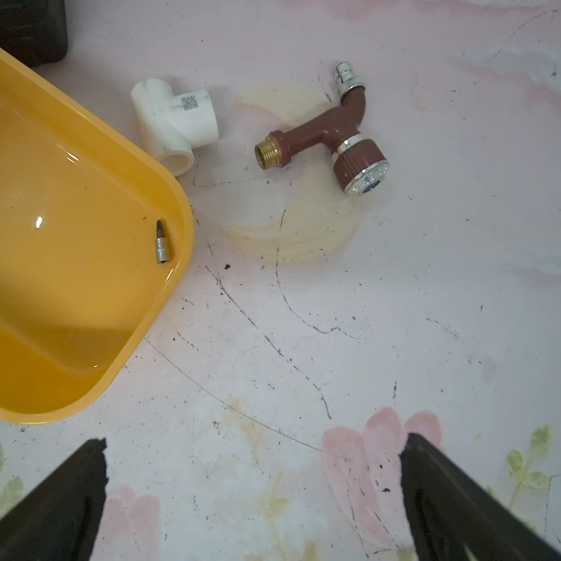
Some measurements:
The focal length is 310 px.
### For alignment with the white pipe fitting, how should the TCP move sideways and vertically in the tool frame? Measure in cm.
Left: 5.6 cm, then up: 7.7 cm

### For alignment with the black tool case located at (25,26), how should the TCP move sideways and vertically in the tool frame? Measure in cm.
Left: 16.6 cm, then up: 13.6 cm

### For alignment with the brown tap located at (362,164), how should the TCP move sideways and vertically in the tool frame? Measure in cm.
Right: 8.4 cm, then up: 5.0 cm

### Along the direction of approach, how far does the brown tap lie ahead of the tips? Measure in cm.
18.9 cm

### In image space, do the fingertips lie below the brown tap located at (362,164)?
Yes

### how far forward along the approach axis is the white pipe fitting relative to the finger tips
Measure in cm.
19.3 cm

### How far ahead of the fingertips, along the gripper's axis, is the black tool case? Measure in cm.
21.4 cm

